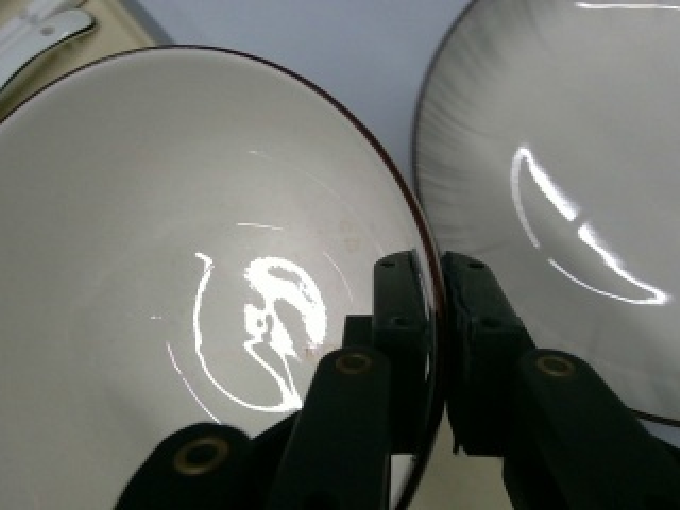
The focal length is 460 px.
Tell me how far into the scene the spot at (x=504, y=196) sits, measured from the camera.
[A] 7.9 centimetres
[B] 17.3 centimetres
Answer: [B] 17.3 centimetres
How far does the camera sit from the spot at (x=188, y=377)?
[A] 53.5 centimetres
[B] 30.6 centimetres
[C] 17.5 centimetres
[D] 10.0 centimetres
Answer: [C] 17.5 centimetres
Would you say the spot at (x=115, y=145) is behind the spot at (x=421, y=60), depth-wise, from the camera's view?
[A] No
[B] Yes
Answer: [A] No
